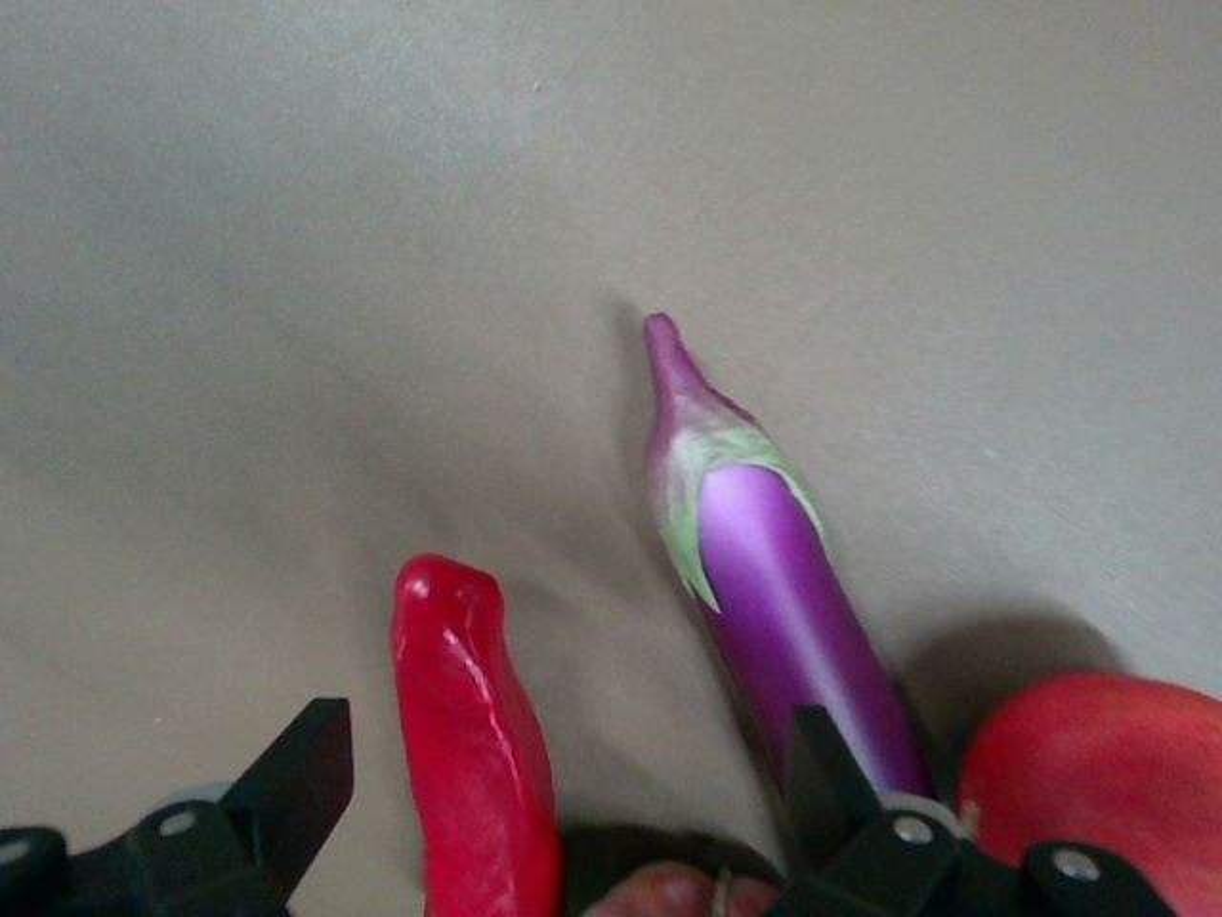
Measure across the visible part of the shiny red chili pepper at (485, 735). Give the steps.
Physical size ≈ 3.7 cm
Edge pixels: (405, 747), (539, 728)
Size in the image = sqrt((539 - 405)^2 + (747 - 728)^2) = 135 px
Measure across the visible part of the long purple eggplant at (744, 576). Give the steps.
Physical size ≈ 3.7 cm
Edge pixels: (697, 599), (826, 537)
Size in the image = sqrt((826 - 697)^2 + (599 - 537)^2) = 143 px
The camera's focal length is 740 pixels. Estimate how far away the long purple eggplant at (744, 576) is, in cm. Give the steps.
Distance from the camera = focal length * physical size / size in the image = 740 * 3.7 / 143 = 19.1 cm
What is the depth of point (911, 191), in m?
0.19
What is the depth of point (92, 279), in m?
0.21
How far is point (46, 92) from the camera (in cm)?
20.4
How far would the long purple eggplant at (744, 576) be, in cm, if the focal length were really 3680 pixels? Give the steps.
Distance from the camera = focal length * physical size / size in the image = 3680 * 3.7 / 143 = 95.2 cm
